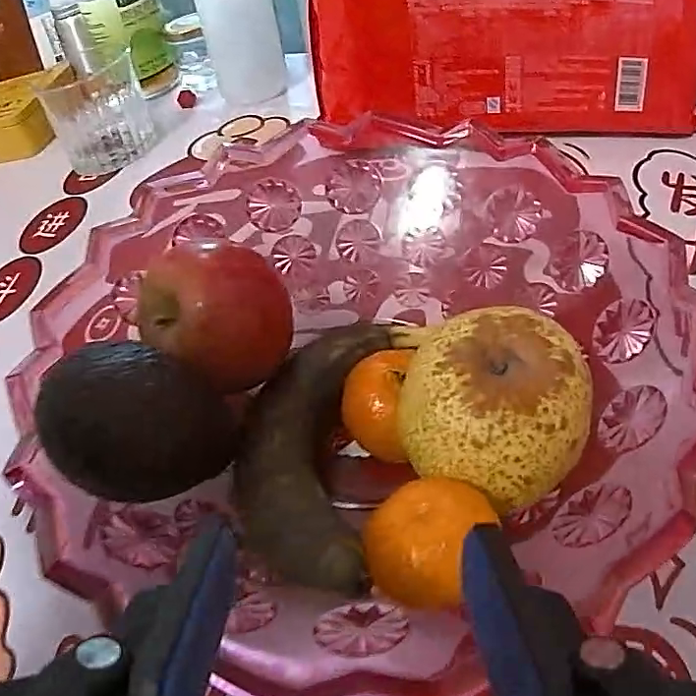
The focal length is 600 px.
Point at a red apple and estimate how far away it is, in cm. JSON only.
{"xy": [215, 315], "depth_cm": 21.8}
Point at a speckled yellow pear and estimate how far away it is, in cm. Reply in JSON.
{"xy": [498, 408], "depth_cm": 17.5}
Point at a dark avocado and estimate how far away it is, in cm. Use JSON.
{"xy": [130, 420], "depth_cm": 17.9}
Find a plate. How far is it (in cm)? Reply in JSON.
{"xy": [661, 551], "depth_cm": 14.6}
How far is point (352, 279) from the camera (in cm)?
30.8
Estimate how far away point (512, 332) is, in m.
0.187
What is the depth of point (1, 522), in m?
0.254
